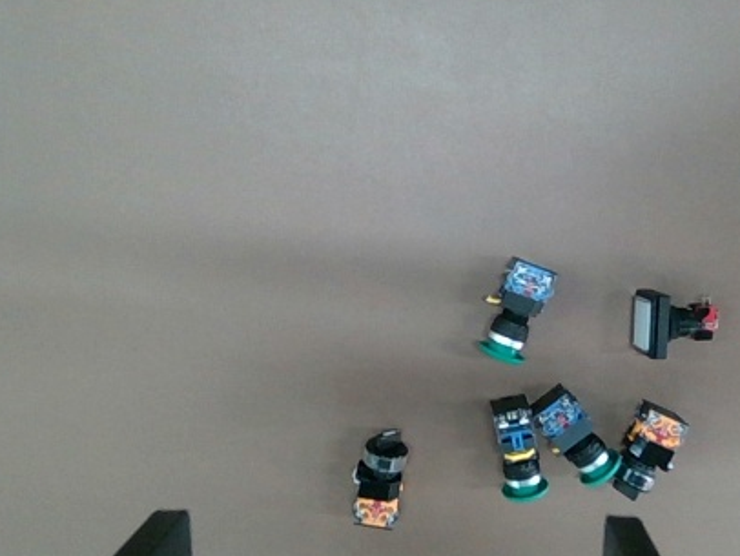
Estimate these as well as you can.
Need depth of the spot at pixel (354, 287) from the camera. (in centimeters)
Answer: 56.6
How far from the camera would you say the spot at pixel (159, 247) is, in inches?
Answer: 22.5
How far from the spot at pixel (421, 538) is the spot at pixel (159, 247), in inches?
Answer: 12.8
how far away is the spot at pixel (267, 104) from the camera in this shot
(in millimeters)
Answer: 546
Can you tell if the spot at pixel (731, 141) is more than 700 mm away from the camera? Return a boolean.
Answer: false
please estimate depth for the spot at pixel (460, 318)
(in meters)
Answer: 0.564
